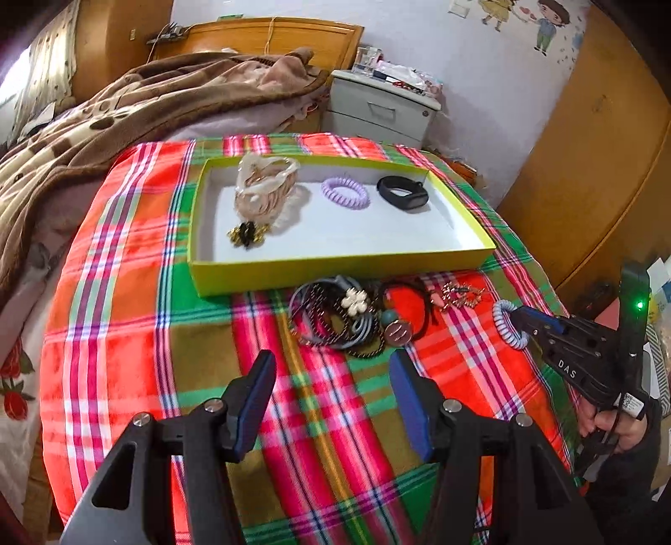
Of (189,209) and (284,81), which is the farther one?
(284,81)

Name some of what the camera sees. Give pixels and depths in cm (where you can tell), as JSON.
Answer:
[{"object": "black-and-gold ornament", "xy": [247, 235], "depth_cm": 19.1}, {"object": "lilac spiral hair tie", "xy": [344, 194]}, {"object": "brown blanket", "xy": [126, 109]}, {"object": "black wristband", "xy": [403, 194]}, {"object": "yellow tray", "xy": [334, 269], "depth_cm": 17.8}, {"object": "grey bedside cabinet", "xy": [381, 105], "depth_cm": 73.0}]

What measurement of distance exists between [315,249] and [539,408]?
0.254m

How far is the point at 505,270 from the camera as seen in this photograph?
266 mm

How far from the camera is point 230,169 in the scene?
0.763ft

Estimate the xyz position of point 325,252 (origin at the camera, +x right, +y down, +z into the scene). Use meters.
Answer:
(-0.005, -0.030, 0.211)

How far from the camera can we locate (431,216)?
287mm

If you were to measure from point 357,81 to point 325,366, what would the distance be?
0.930m

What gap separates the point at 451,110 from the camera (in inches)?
38.51

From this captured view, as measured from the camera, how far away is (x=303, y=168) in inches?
10.25

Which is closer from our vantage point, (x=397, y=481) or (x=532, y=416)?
(x=397, y=481)

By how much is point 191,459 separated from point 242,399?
0.101ft

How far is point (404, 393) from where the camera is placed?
0.313 ft

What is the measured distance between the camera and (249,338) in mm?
154

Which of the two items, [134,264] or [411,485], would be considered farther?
[134,264]

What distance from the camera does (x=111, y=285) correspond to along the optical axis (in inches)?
5.71

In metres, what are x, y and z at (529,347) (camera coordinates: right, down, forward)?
(0.203, 0.061, 0.204)

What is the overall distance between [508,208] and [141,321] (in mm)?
1558
